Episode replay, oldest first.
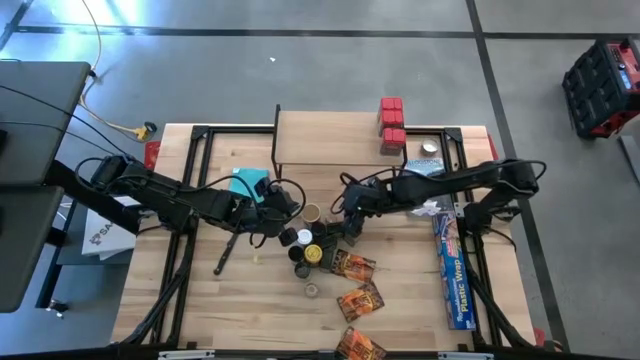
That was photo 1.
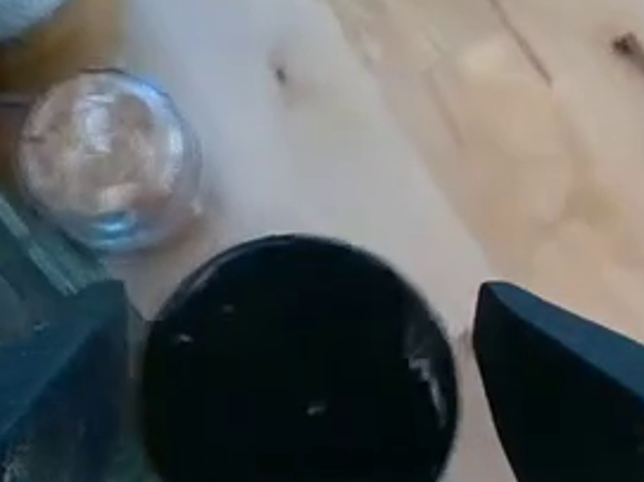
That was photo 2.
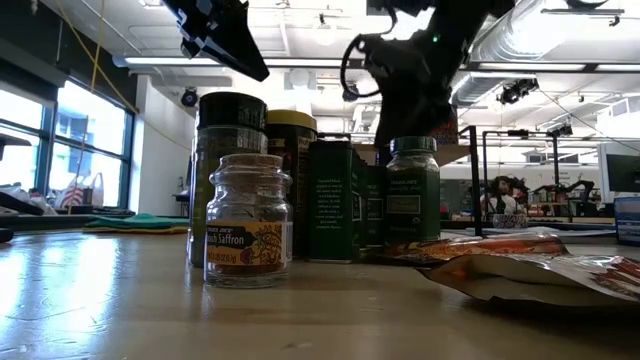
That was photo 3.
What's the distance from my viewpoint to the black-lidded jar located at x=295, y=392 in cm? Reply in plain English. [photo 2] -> 10.7 cm from the camera.
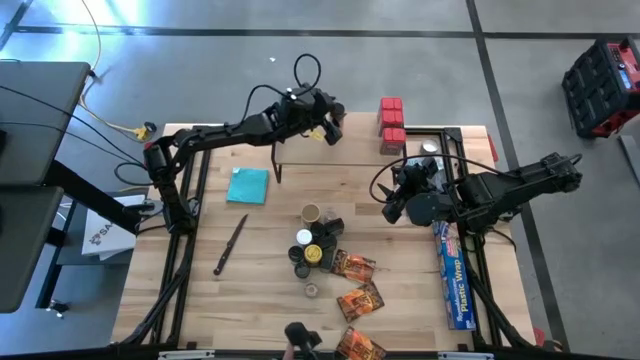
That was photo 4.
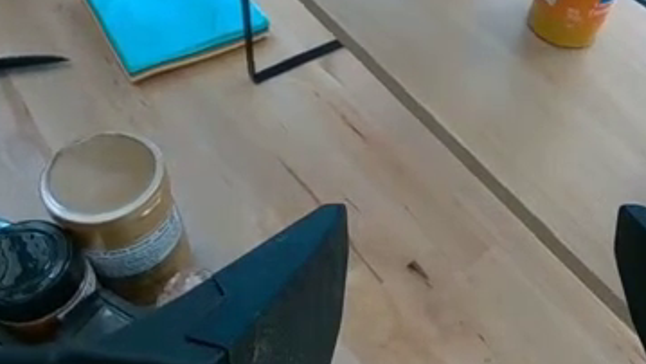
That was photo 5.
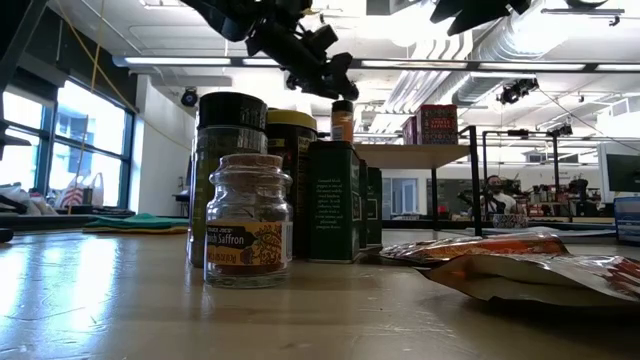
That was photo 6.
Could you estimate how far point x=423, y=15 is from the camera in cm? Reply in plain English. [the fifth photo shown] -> That's 35.4 cm.
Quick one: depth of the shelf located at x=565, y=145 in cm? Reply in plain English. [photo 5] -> Its depth is about 29.6 cm.
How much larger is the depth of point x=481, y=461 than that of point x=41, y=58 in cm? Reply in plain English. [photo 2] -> About 3.7 cm further away.
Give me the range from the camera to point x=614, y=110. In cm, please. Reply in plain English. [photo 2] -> 23.3 cm, roughly.
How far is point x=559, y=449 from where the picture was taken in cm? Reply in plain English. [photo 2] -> 8.9 cm.
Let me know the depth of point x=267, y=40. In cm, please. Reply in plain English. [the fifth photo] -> Approximately 55.2 cm.
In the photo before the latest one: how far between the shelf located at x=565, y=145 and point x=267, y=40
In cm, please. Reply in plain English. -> Just about 33.3 cm.
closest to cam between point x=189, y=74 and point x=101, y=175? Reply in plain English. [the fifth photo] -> Point x=101, y=175, by the look of it.
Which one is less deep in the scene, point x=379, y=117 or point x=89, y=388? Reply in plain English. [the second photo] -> point x=89, y=388
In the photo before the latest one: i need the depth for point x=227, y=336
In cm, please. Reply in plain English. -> It's 6.5 cm away.
